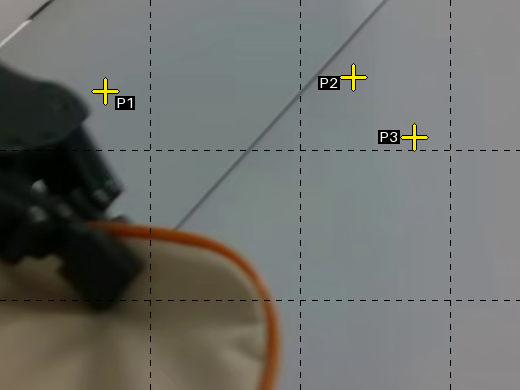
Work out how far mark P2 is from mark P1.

Approx. 27.0 centimetres

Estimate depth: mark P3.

Approx. 61.0 centimetres

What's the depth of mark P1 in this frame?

Approx. 75.4 centimetres

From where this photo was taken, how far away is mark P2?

Approx. 66.6 centimetres

